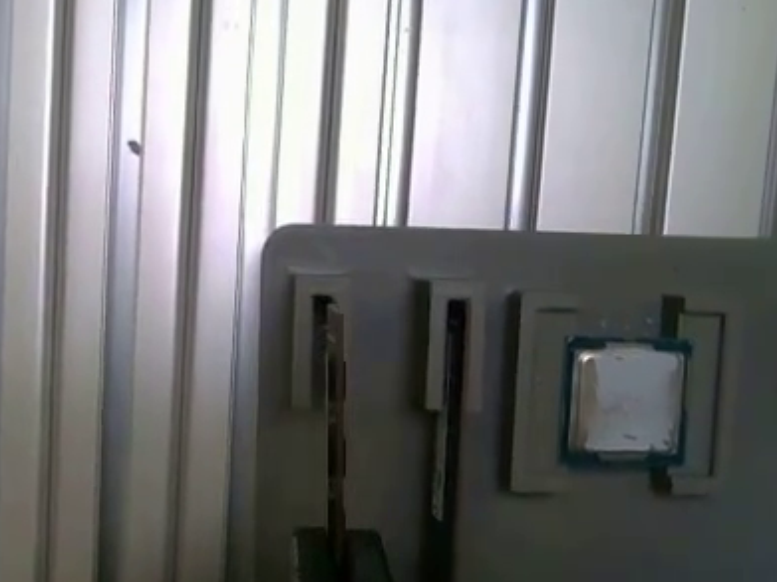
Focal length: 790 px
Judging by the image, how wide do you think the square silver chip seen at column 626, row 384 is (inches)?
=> My estimate is 1.3 in.
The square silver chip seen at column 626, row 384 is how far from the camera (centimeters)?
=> Approximately 21.9 cm.
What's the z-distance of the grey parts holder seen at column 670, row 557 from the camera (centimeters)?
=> Approximately 23.6 cm.
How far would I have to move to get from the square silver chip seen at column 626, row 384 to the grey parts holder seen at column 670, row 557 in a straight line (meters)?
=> Around 0.060 m, point to point.
